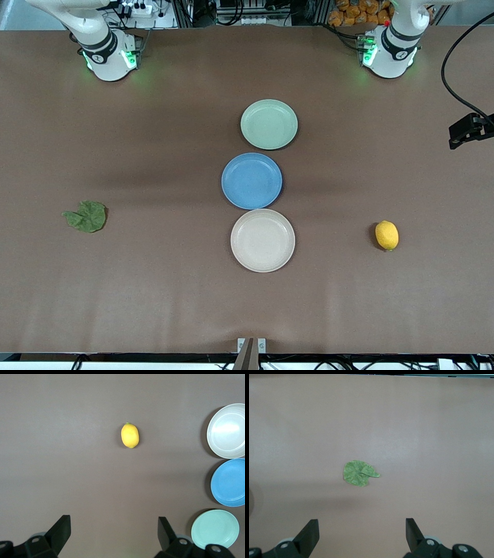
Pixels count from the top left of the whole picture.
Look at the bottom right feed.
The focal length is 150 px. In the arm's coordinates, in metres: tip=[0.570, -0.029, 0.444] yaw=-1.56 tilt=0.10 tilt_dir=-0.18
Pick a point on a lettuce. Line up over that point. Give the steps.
Lettuce: pixel (358, 473)
Spot straight below the gripper: (366, 479)
Error right in the image ≈ -0.035 m
Error up in the image ≈ 0.022 m
Image right, in the arm's axes = (cos(yaw), sin(yaw)) = (cos(-1.56), sin(-1.56)) = (0.011, -1.000)
Image up, in the arm's axes = (-sin(yaw), cos(yaw)) = (1.000, 0.011)
Move = error right × image right + error up × image up = -0.035 × (0.011, -1.000) + 0.022 × (1.000, 0.011) = (0.022, 0.035) m
New position = tip + move = (0.570, -0.029) + (0.022, 0.035) = (0.592, 0.006) m
Distance to move = √(0.022² + 0.035²) = 0.041 m
Lined up already (within 0.02 m)? 0.041 ≥ 0.02, so no
